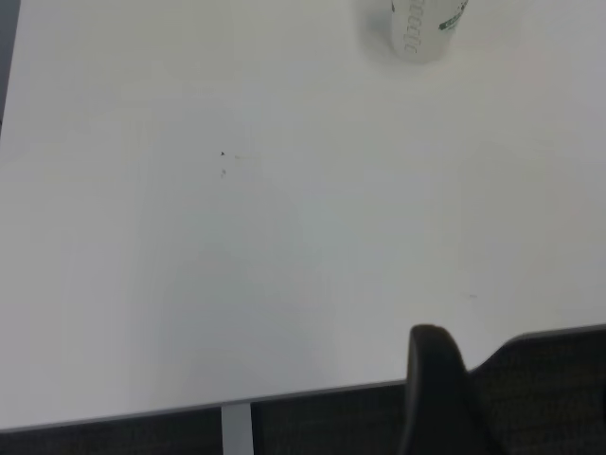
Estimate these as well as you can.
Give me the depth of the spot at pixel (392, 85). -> 60.8 cm.
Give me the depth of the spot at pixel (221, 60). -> 63.2 cm.
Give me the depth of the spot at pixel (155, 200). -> 55.6 cm.
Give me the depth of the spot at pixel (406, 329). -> 49.1 cm.
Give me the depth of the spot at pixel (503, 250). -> 52.0 cm.
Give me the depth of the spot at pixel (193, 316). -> 50.3 cm.
